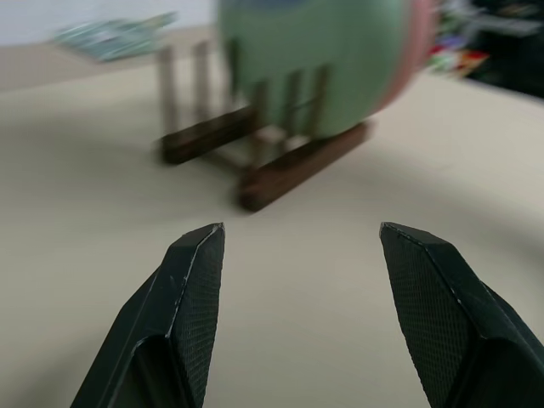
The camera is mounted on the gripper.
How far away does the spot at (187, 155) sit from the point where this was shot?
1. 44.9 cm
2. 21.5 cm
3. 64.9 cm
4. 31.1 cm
4.

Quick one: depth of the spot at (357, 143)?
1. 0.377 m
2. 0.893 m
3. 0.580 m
1.

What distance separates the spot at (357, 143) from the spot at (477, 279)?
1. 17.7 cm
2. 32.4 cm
2.

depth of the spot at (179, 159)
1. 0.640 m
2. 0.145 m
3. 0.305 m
3.

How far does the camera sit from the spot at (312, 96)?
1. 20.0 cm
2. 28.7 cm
2.

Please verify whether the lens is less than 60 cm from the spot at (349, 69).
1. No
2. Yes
2.

